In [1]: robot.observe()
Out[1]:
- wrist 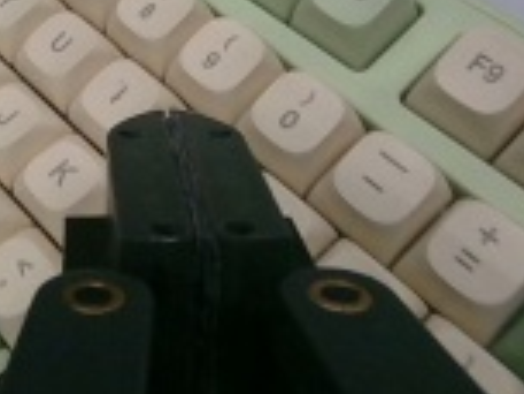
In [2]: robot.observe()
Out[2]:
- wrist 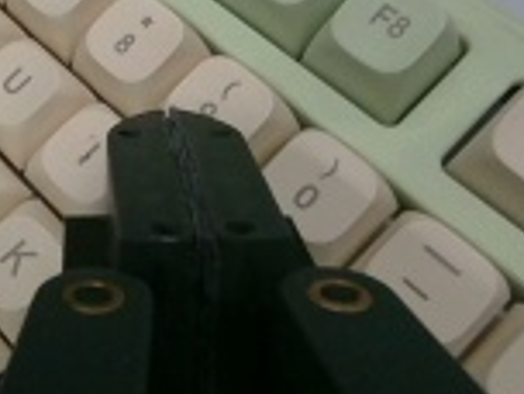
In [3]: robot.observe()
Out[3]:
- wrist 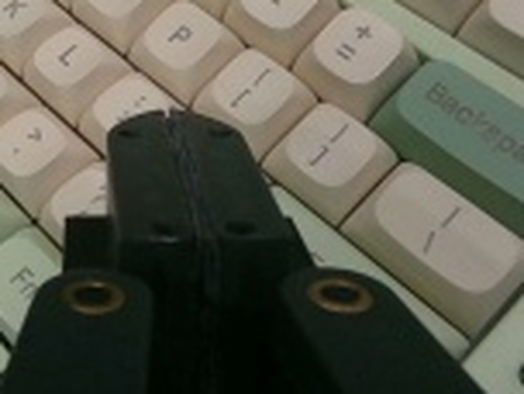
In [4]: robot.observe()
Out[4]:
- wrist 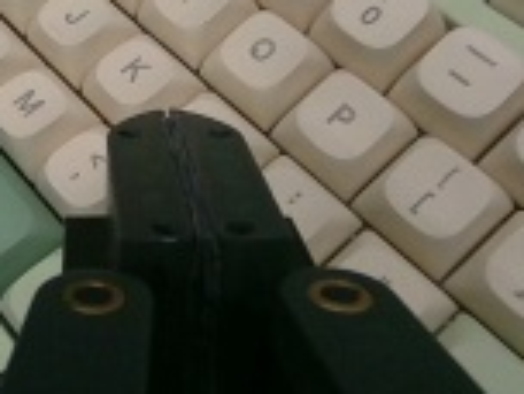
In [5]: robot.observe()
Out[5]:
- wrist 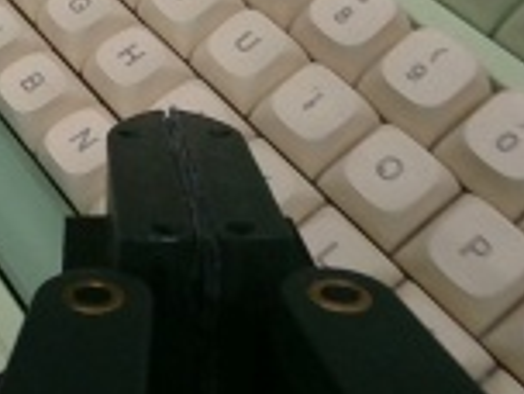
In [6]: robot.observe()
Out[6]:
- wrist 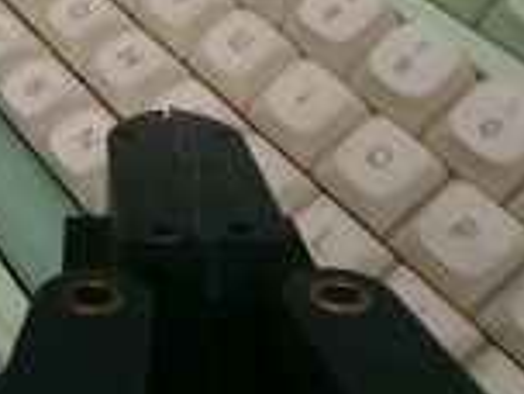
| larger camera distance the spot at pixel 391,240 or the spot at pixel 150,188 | The spot at pixel 391,240. |
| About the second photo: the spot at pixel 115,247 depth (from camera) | 0.077 m. |
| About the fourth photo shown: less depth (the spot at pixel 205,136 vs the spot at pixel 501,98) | The spot at pixel 205,136. |
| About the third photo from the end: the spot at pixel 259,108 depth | 0.136 m. |
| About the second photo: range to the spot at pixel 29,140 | 0.117 m. |
